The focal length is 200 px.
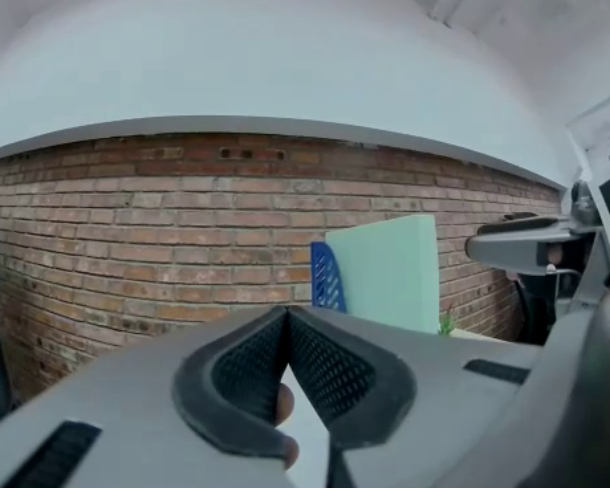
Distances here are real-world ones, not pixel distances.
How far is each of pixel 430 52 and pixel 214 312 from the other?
1.51 meters

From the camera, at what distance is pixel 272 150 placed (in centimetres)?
62.3

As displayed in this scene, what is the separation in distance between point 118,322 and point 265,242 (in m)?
0.55

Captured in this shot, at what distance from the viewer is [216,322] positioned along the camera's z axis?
0.09m

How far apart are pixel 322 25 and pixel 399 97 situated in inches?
17.96

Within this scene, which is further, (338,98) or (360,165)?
(360,165)

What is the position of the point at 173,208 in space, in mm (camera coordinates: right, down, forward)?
(-412, -99, 544)

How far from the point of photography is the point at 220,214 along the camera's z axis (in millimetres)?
577

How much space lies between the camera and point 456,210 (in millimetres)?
801

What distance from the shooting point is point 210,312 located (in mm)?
555

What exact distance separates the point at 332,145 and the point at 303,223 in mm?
316

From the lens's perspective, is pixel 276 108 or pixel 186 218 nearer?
pixel 276 108

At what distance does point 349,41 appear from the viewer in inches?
21.97

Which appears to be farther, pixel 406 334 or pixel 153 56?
pixel 153 56

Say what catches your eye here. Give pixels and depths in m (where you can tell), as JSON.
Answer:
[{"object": "folder", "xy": [386, 275]}, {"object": "holder", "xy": [325, 277], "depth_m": 0.403}]

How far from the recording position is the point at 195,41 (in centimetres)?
42.5

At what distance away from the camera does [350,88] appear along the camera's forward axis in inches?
21.45

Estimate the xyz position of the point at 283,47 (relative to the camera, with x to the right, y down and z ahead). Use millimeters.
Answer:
(-65, -685, 495)
